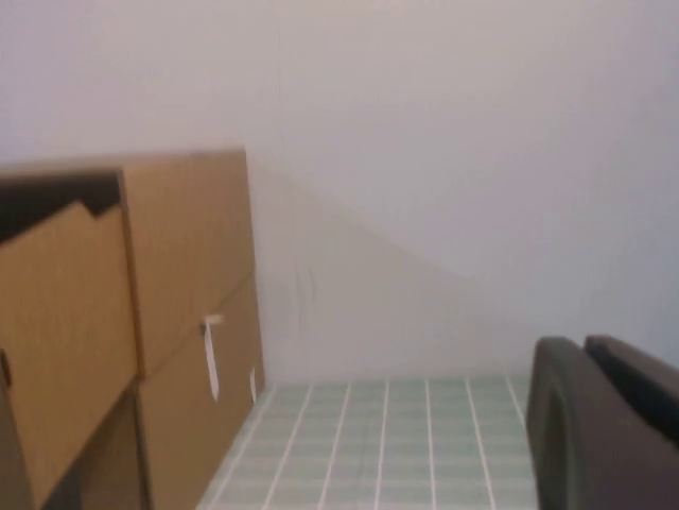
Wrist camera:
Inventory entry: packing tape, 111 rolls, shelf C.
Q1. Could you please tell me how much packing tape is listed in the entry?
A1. 111 rolls

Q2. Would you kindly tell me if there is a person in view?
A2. No, there isn't.

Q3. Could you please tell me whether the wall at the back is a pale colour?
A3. Yes, it is pale.

Q4. What is the distance between the camera and the pale wall at <446, 137> (centimeters)? Round it.
A4. 72 centimetres

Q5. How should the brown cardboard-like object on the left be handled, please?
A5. Please support it from underneath and avoid pulling on its open flap.

Q6. Which is further off, point <219, 75> or point <181, 447>?
A6. point <219, 75>

